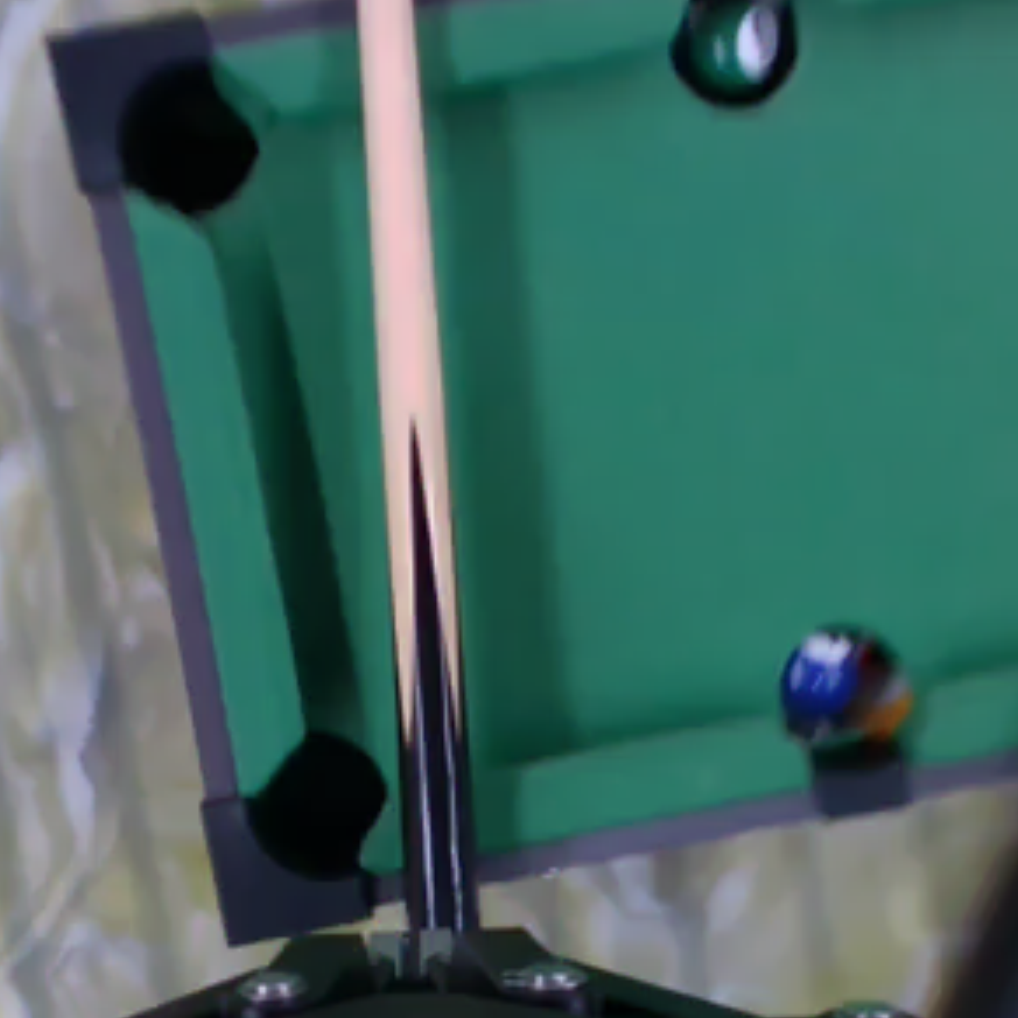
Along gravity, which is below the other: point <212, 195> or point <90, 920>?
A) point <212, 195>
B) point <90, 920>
B
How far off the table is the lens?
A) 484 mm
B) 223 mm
A
